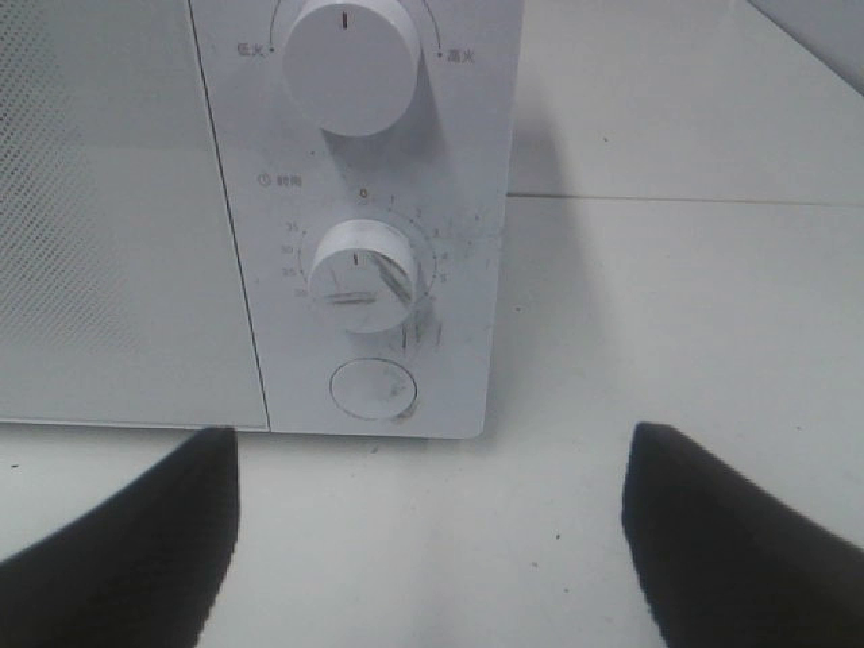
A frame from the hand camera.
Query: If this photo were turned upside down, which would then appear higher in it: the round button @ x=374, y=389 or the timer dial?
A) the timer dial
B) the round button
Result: B)
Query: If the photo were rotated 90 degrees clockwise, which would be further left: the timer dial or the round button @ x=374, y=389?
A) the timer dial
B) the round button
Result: B)
